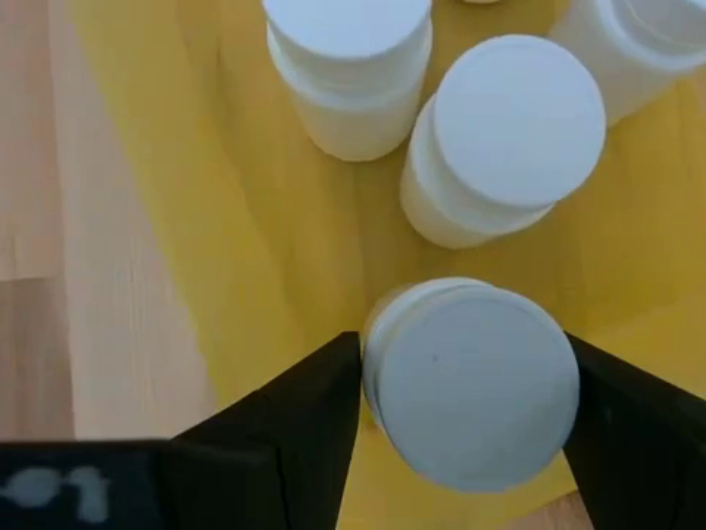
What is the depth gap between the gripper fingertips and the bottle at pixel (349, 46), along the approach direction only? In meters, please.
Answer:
0.007 meters
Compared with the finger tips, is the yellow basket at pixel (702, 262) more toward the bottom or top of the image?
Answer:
top
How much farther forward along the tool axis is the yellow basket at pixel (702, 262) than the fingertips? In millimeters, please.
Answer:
70 millimeters
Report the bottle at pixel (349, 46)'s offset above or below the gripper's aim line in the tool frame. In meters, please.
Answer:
up: 0.065 meters
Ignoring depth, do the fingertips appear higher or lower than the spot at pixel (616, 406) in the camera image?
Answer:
higher
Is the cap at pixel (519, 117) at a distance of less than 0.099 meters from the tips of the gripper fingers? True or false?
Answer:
true
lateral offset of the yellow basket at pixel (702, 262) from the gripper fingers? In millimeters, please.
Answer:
right: 96 millimeters
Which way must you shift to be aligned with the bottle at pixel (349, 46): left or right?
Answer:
left
